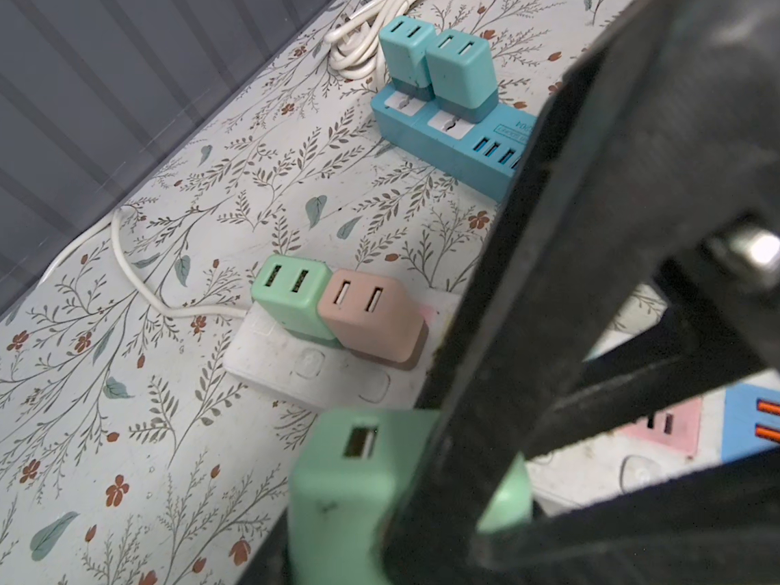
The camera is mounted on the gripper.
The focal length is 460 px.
<question>If a second camera were placed far out along the first camera's view direction, facing back at it, which object would it see as more distant, the teal strip or the plug?</question>
<answer>the plug</answer>
<question>In a depth map coloured red for near and blue for far, would the plug be redder than the teal strip?</question>
<answer>yes</answer>
<question>If paint floods the photo upward from the bottom, does the teal strip stay clear of it longer than the plug?</question>
<answer>yes</answer>
